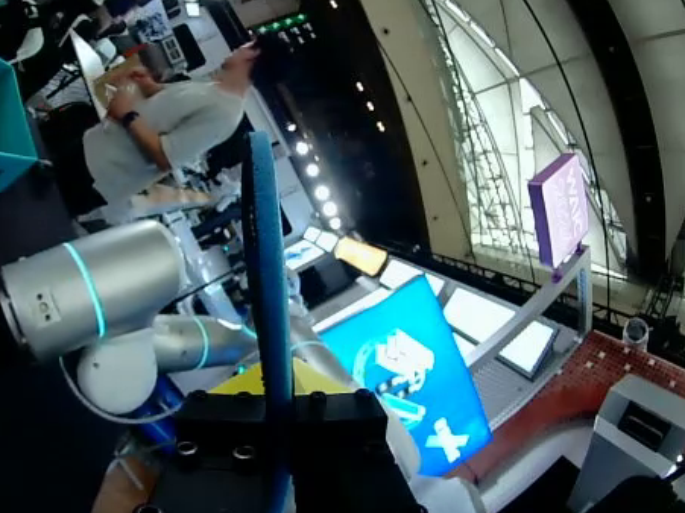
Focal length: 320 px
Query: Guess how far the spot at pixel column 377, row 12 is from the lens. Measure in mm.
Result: 4862mm.
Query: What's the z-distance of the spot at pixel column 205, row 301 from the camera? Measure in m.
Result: 2.144m.
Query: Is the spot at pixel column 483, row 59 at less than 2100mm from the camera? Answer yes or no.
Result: No.
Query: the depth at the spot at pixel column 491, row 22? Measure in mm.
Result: 4223mm.
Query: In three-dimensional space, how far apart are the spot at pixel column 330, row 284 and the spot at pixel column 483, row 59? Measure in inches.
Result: 207.0in.
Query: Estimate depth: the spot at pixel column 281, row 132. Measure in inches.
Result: 255.7in.
